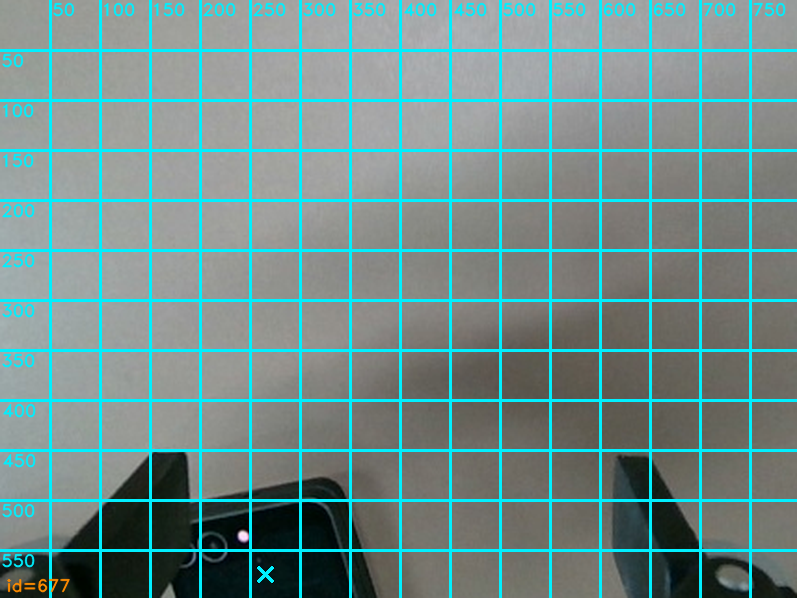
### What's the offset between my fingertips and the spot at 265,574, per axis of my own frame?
Left by 5.9 cm, then down by 8.8 cm, then forward by 9.8 cm

